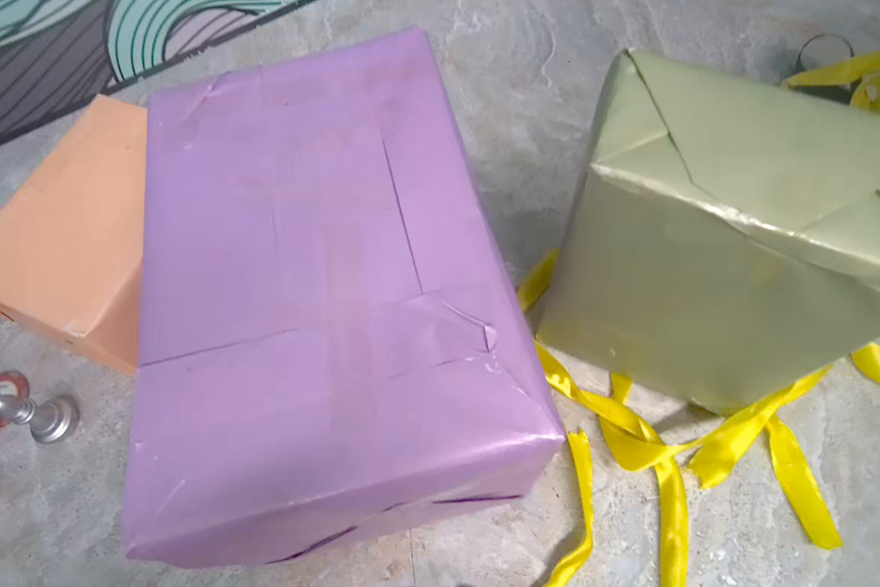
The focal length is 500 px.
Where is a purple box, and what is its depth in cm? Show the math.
Pixel: (323, 298)
Endpoints: (139, 346), (499, 255)
Apparent size = √((499 - 139)² + (346 - 255)²) = 371 px
Real size ≈ 16.1 cm
Depth = focal length · real size / apparent size = 500 · 16.1 / 371 = 21.7 cm
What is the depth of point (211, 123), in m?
0.270
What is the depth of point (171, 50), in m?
0.524
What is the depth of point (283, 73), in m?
0.281
